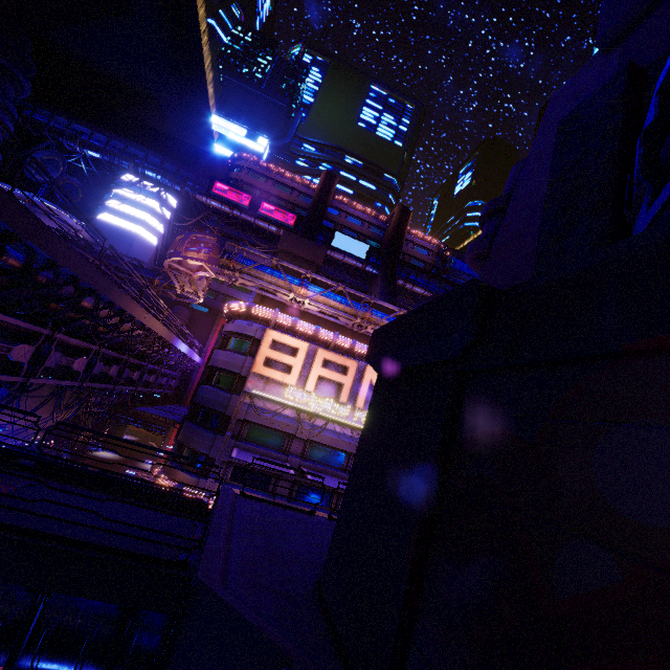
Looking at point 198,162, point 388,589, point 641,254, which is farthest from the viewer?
point 198,162

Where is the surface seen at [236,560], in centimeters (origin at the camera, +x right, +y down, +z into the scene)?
(-193, 440, 654)

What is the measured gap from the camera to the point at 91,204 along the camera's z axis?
58.3 m

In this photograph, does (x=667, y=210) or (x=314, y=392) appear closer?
(x=667, y=210)

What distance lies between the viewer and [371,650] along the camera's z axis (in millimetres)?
4191

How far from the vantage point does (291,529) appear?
30.5 feet

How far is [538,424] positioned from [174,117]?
93.5m

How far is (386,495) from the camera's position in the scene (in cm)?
520

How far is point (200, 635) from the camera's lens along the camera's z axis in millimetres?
4957

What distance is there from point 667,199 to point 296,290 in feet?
69.3

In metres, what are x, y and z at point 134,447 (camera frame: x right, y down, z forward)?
(-40.92, 22.97, 68.38)

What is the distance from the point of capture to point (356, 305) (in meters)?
25.2

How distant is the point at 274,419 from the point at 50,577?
19.5 m

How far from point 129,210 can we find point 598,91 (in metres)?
62.4

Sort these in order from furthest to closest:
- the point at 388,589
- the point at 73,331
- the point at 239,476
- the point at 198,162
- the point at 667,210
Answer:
the point at 198,162, the point at 239,476, the point at 73,331, the point at 388,589, the point at 667,210

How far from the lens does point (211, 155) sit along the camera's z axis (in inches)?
2574

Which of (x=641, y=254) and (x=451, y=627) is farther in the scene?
(x=451, y=627)

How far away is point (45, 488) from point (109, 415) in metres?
48.5

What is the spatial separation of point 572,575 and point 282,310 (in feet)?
94.4

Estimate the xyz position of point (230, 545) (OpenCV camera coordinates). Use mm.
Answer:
(-2203, 4462, 7086)

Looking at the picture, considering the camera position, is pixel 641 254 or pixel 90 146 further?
pixel 90 146

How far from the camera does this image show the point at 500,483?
3414 mm

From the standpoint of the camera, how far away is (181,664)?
493cm
